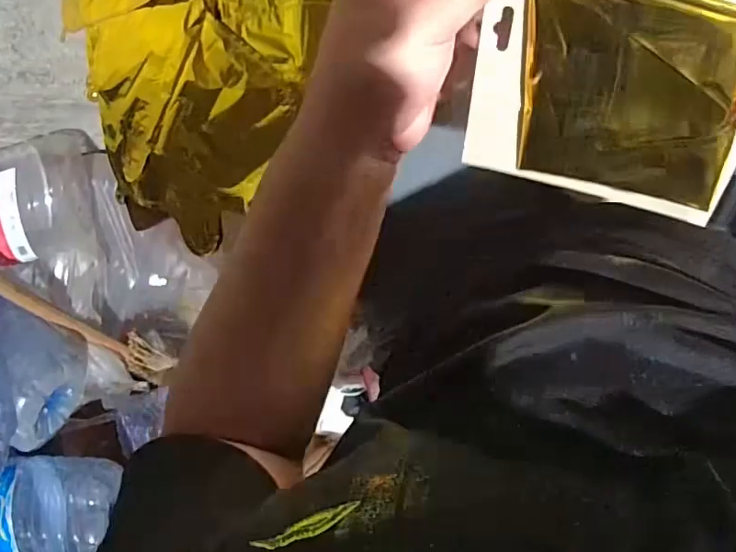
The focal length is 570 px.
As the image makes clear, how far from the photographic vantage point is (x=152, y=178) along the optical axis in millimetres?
472

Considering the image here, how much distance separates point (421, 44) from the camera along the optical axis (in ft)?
0.835

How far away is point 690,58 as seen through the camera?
24.3cm

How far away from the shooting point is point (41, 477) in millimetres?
833

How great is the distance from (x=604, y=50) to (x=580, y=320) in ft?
0.477

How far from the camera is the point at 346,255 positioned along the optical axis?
12.79 inches

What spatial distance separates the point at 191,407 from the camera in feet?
1.160

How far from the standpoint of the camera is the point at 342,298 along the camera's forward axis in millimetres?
345

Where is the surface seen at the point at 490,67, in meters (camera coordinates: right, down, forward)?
(0.067, -0.120, 0.303)

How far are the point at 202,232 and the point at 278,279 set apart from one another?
187 mm

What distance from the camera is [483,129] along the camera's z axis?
0.332 metres

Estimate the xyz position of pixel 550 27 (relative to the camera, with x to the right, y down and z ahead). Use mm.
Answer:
(91, -133, 265)

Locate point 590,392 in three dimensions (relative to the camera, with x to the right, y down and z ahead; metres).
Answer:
(0.109, 0.057, 0.258)

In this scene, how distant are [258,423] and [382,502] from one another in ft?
0.530

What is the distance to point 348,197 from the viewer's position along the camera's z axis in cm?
29.9
